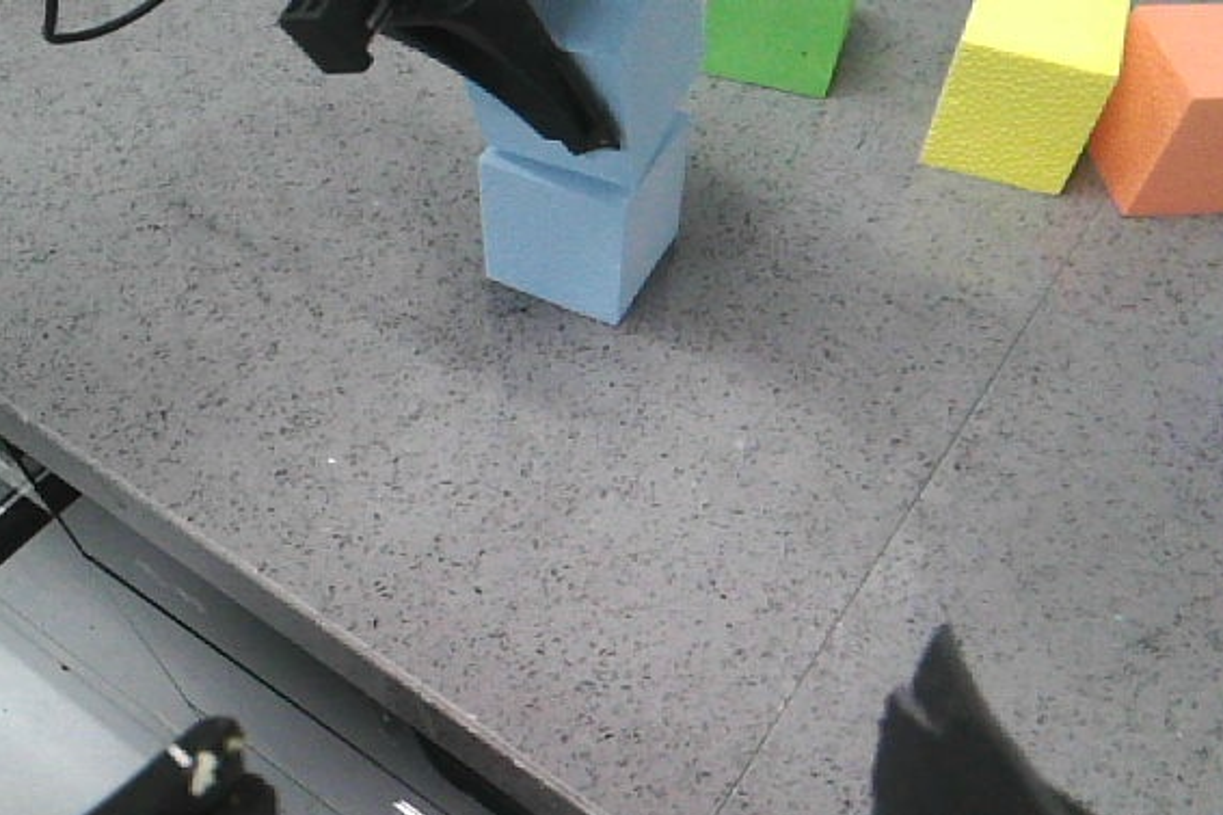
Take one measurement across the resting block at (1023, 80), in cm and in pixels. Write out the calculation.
Actual span ≈ 6.0 cm
Opposite edges: (953, 58), (1101, 106)
Span in the image = sqrt((1101 - 953)^2 + (106 - 58)^2) = 156 px
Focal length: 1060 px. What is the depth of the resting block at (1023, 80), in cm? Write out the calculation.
Distance = focal length * actual span / span in the image = 1060 * 6.0 / 156 = 40.8 cm
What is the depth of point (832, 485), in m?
0.38
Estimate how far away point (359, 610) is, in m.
0.35
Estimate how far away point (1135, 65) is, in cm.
43.4
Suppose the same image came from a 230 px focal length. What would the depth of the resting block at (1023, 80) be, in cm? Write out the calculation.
Distance = focal length * actual span / span in the image = 230 * 6.0 / 156 = 8.8 cm
